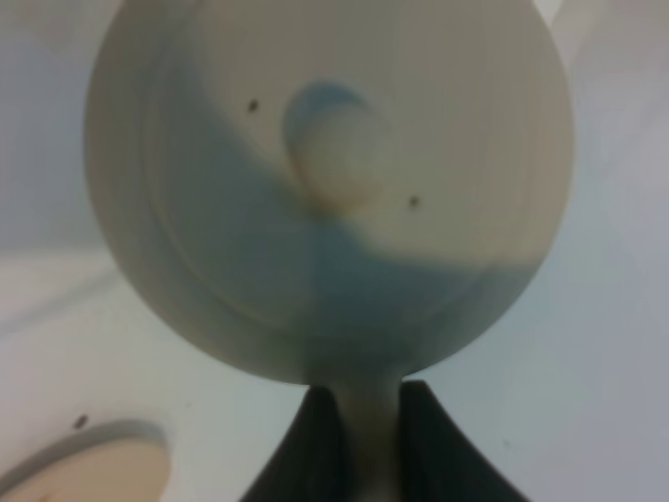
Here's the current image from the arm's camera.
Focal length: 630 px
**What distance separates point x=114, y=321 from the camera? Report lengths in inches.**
10

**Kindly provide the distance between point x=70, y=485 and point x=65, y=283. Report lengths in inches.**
4

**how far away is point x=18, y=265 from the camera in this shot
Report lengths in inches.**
8

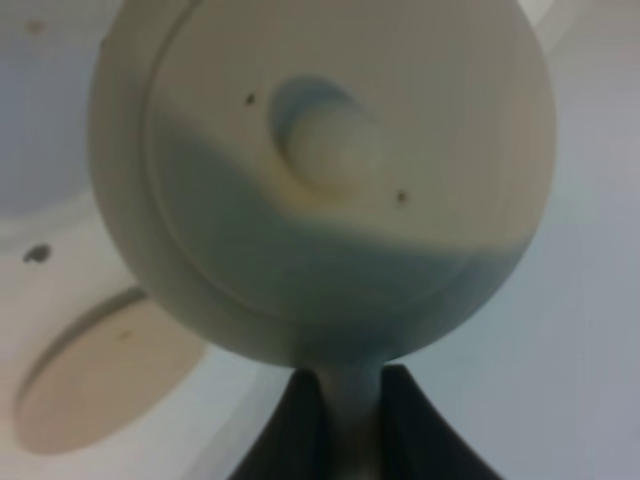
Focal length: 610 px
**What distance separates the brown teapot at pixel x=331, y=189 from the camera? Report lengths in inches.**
6

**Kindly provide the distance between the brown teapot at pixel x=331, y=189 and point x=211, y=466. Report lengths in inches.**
18

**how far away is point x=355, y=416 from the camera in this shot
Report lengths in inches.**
4

